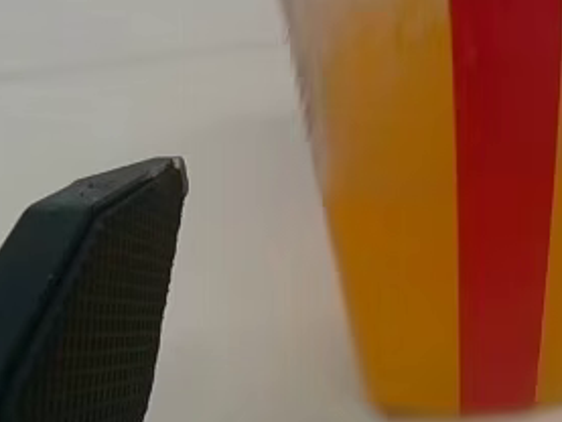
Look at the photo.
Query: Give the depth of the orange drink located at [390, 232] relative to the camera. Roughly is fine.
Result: About 11cm
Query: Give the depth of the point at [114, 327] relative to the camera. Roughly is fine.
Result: About 8cm
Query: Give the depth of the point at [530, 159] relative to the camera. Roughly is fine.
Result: About 10cm
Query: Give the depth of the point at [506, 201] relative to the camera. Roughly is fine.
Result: About 10cm
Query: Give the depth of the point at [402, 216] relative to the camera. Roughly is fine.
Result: About 11cm
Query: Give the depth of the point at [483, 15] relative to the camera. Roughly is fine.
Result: About 9cm
